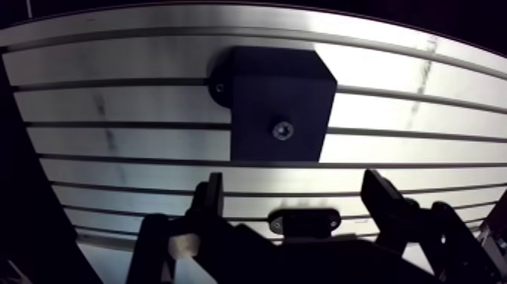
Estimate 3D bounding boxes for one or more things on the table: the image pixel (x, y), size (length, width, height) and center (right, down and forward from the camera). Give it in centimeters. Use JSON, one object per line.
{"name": "black plastic bracket", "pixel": [279, 100], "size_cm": [9.2, 7.3, 7.8], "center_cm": [0.9, -3.5, 23.7]}

